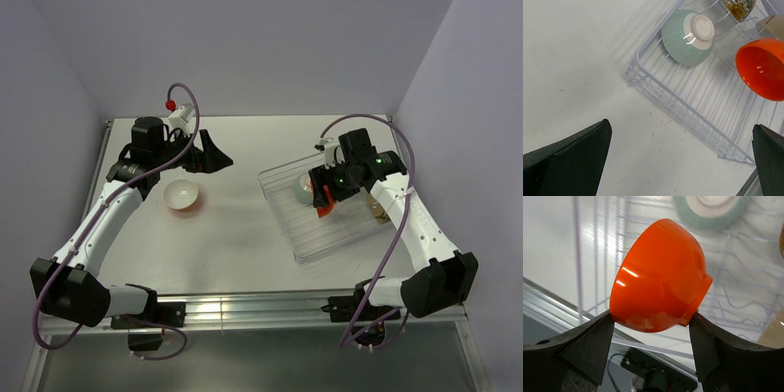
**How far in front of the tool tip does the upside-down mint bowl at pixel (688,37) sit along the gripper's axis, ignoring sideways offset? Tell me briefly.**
Close to 28.0 cm.

